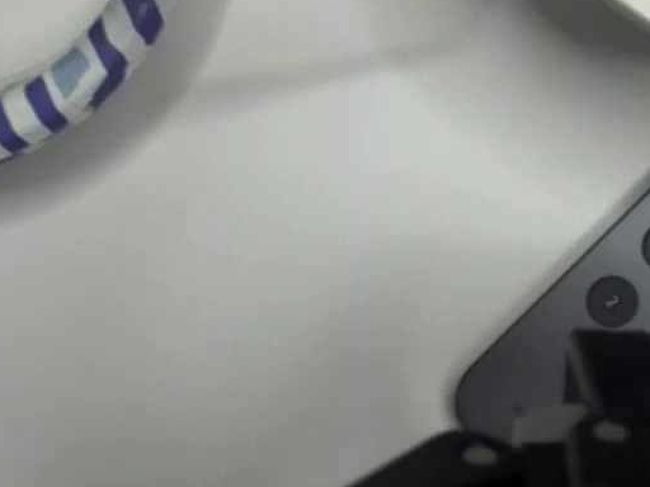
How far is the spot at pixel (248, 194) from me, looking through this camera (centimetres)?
25.2 cm.
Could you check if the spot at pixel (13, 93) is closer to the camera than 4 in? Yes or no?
No.
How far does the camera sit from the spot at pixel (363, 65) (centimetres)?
24.8 cm.
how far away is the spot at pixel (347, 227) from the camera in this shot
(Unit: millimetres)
248 mm.
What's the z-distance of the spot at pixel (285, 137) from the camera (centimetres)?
25.1 cm.
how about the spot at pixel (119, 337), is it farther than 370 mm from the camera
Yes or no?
No.
